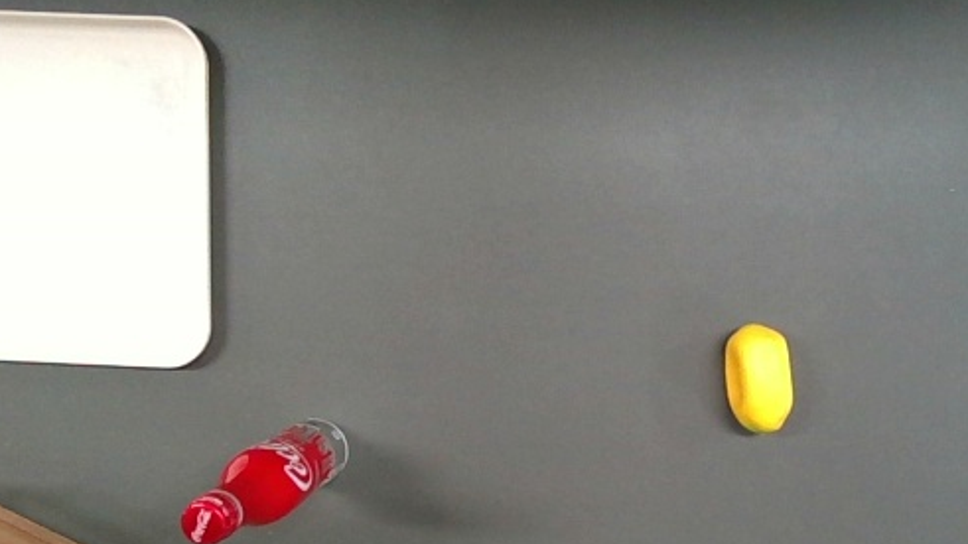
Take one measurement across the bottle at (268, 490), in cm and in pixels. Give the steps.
Real size ≈ 5.1 cm
Opposite edges: (242, 451), (285, 515)
Apparent size = √((285 − 242)² + (515 − 451)²) = 77 px
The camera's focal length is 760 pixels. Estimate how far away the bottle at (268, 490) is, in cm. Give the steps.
Depth = focal length × real size ÷ apparent size = 760 × 5.1 ÷ 77 = 50.3 cm
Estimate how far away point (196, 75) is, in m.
0.581
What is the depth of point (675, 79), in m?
0.582
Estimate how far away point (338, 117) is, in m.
0.586
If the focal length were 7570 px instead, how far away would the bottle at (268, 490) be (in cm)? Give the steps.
Depth = focal length × real size ÷ apparent size = 7570 × 5.1 ÷ 77 = 501.4 cm
